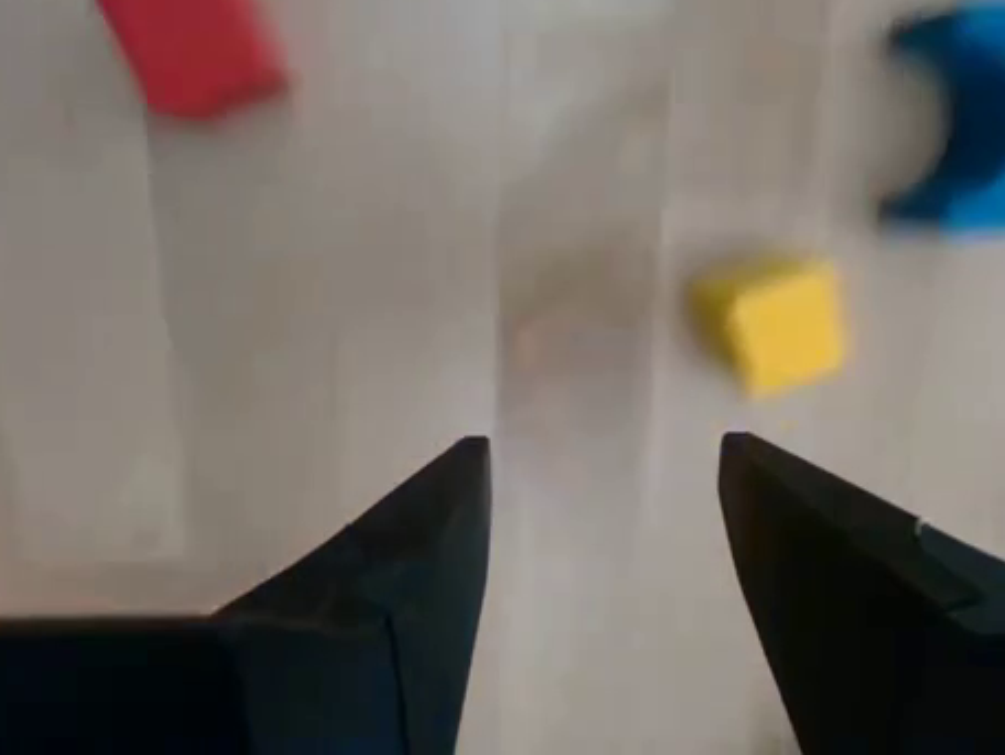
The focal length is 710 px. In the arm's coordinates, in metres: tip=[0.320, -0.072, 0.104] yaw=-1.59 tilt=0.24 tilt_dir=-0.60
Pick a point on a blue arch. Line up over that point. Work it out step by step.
Blue arch: at (977, 124)
Going straight down, the gripper lands at: (520, 363)
Error right in the image ≈ 0.134 m
Error up in the image ≈ 0.072 m
Image right, in the arm's axes = (cos(yaw), sin(yaw)) = (cos(-1.59), sin(-1.59)) = (-0.019, -1.000)
Image up, in the arm's axes = (-sin(yaw), cos(yaw)) = (1.000, -0.019)
Move = error right × image right + error up × image up = 0.134 × (-0.019, -1.000) + 0.072 × (1.000, -0.019) = (0.069, -0.135) m
Goal = tip + move = (0.320, -0.072) + (0.069, -0.135) = (0.389, -0.207) m
Length of the move = √(0.069² + (-0.135)²) = 0.152 m
Lined up to begin with (within 0.02 m)? 0.152 ≥ 0.02, so no
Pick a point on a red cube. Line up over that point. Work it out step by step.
Red cube: at (190, 34)
Going straight down, the gripper lands at: (520, 363)
Error right in the image ≈ -0.080 m
Error up in the image ≈ 0.082 m
Image right, in the arm's axes = (cos(yaw), sin(yaw)) = (cos(-1.59), sin(-1.59)) = (-0.019, -1.000)
Image up, in the arm's axes = (-sin(yaw), cos(yaw)) = (1.000, -0.019)
Move = error right × image right + error up × image up = -0.080 × (-0.019, -1.000) + 0.082 × (1.000, -0.019) = (0.084, 0.078) m
Goal = tip + move = (0.320, -0.072) + (0.084, 0.078) = (0.404, 0.006) m
Length of the move = √(0.084² + 0.078²) = 0.115 m
Lined up to begin with (within 0.02 m)? 0.115 ≥ 0.02, so no
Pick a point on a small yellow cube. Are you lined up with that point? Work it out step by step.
Small yellow cube: at (772, 324)
Going straight down, the gripper lands at: (520, 363)
Error right in the image ≈ 0.066 m
Error up in the image ≈ 0.014 m
Image right, in the arm's axes = (cos(yaw), sin(yaw)) = (cos(-1.59), sin(-1.59)) = (-0.019, -1.000)
Image up, in the arm's axes = (-sin(yaw), cos(yaw)) = (1.000, -0.019)
Move = error right × image right + error up × image up = 0.066 × (-0.019, -1.000) + 0.014 × (1.000, -0.019) = (0.013, -0.066) m
Goal = tip + move = (0.320, -0.072) + (0.013, -0.066) = (0.333, -0.138) m
Length of the move = √(0.013² + (-0.066)²) = 0.067 m
Lined up (within 0.02 m)? 0.067 ≥ 0.02, so no
